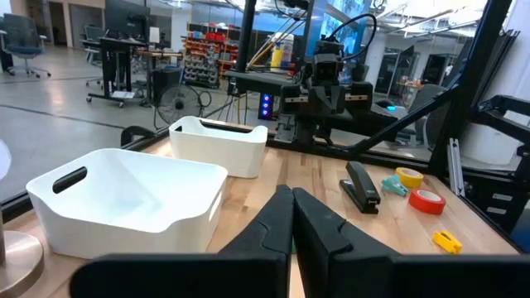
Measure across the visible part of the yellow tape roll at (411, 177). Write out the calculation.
True size ~ 5.2 cm
Opposite edges: (398, 175), (421, 181)
Size in the image = sqrt((421 - 398)**2 + (181 - 175)**2) = 24 px
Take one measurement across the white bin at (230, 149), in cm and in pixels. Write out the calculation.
True size ~ 18.1 cm
Opposite edges: (170, 140), (263, 153)
Size in the image = sqrt((263 - 170)**2 + (153 - 140)**2) = 94 px
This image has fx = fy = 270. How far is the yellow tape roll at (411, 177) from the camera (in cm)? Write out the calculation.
Distance from the camera = focal length * true size / size in the image = 270 * 5.2 / 24 = 58.5 cm
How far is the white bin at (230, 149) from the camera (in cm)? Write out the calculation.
Distance from the camera = focal length * true size / size in the image = 270 * 18.1 / 94 = 52.0 cm
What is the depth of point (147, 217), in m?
0.379
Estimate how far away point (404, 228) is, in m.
0.442
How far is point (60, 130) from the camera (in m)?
2.471
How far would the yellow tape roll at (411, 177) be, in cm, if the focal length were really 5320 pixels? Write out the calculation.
Distance from the camera = focal length * true size / size in the image = 5320 * 5.2 / 24 = 1152.7 cm
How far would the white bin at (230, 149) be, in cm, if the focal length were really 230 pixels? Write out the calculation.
Distance from the camera = focal length * true size / size in the image = 230 * 18.1 / 94 = 44.3 cm
